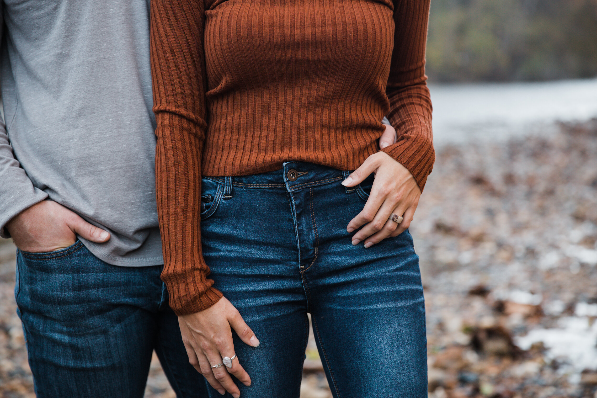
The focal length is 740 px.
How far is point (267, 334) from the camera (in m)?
1.21
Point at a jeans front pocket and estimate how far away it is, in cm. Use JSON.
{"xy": [54, 253], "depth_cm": 123.5}
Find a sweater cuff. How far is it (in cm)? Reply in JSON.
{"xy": [413, 156], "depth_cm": 126.5}
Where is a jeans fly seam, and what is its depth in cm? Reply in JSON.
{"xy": [315, 230], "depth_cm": 122.3}
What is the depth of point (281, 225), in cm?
122.1
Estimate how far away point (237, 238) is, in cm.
121.7
